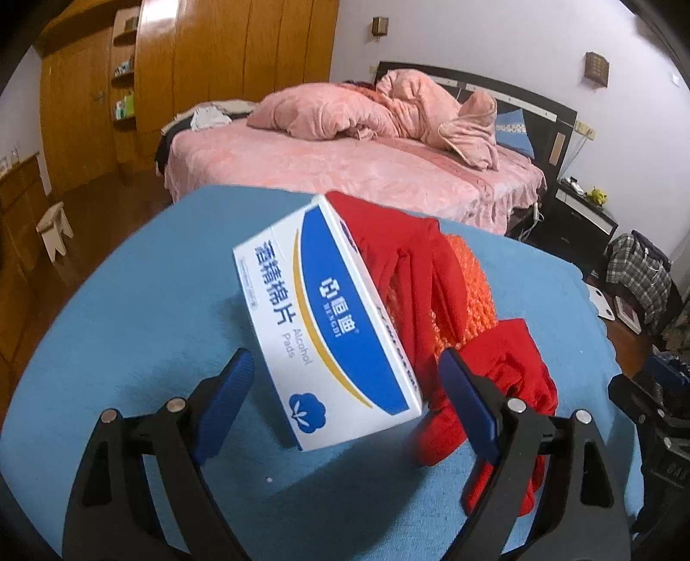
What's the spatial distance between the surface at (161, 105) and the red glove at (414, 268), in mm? 2909 millimetres
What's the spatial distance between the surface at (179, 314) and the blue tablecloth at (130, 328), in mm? 46 millimetres
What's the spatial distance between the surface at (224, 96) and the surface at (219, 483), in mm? 3075 millimetres
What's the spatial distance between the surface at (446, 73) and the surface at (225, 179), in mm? 2272 millimetres
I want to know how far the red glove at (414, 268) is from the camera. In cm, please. 13.6 centimetres
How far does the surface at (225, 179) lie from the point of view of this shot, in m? 0.502 metres
